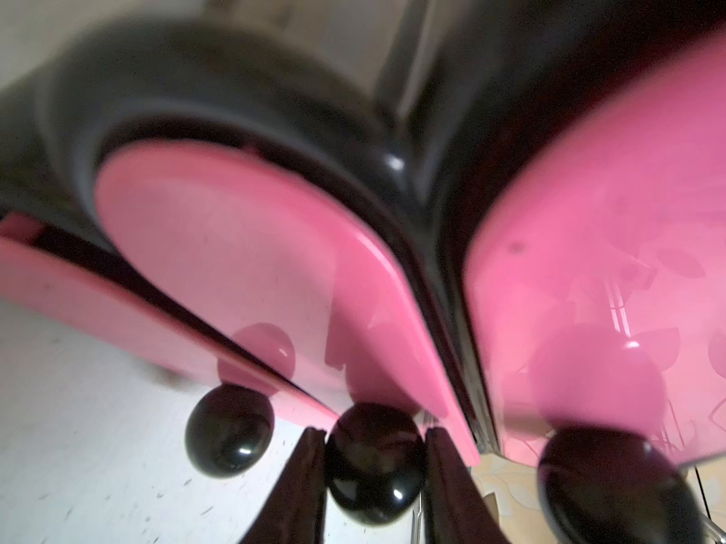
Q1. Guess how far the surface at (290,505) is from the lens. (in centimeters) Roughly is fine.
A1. 6 cm

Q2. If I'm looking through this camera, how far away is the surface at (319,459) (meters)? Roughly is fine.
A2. 0.07 m

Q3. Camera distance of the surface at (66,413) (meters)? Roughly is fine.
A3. 0.10 m

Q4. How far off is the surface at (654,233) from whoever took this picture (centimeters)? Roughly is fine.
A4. 4 cm

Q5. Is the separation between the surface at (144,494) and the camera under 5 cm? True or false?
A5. false

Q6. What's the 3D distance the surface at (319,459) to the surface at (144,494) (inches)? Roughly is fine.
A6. 4 in

